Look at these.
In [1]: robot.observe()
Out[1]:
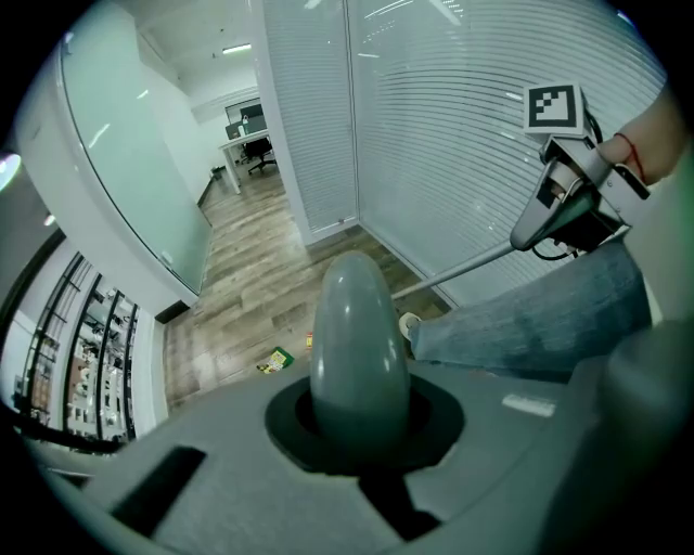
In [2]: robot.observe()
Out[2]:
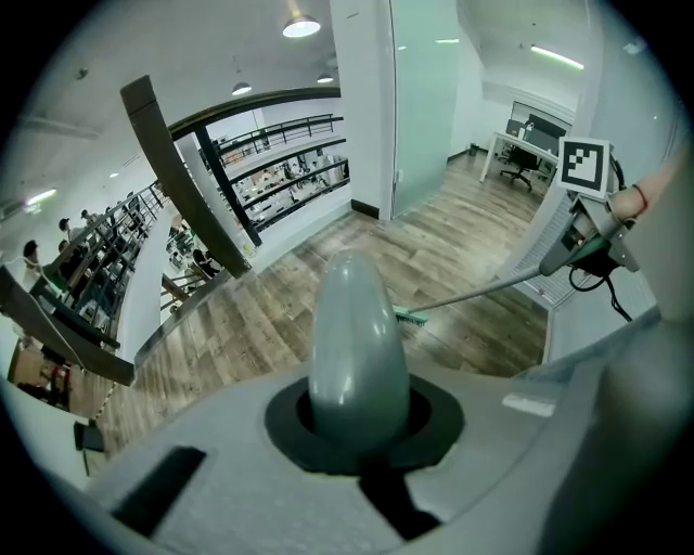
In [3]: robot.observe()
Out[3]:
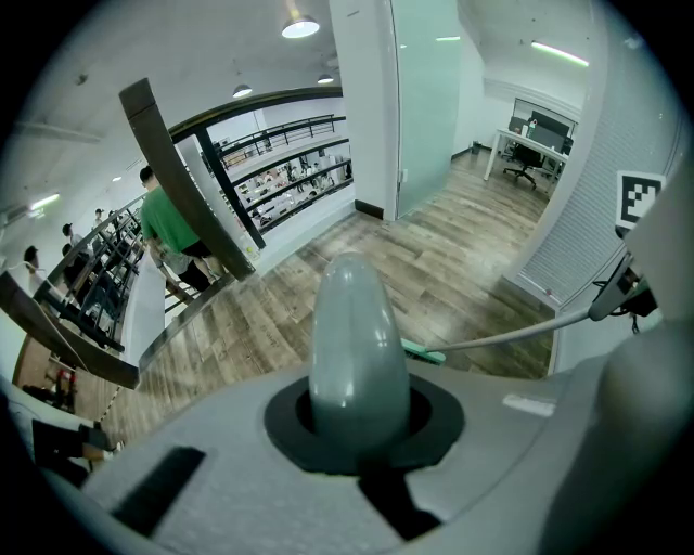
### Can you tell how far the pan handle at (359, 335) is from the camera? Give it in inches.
2.8

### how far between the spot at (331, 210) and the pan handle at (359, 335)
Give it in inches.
52.7

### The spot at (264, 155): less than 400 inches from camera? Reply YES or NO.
YES

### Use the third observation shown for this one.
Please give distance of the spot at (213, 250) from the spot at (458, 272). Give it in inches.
57.8

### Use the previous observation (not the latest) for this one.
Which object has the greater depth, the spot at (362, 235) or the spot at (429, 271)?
spot at (362, 235)

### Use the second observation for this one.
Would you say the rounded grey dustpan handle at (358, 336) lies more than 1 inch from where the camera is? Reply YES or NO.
YES

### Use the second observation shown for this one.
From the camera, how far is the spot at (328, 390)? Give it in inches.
2.5

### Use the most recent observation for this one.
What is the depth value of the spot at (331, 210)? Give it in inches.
50.2

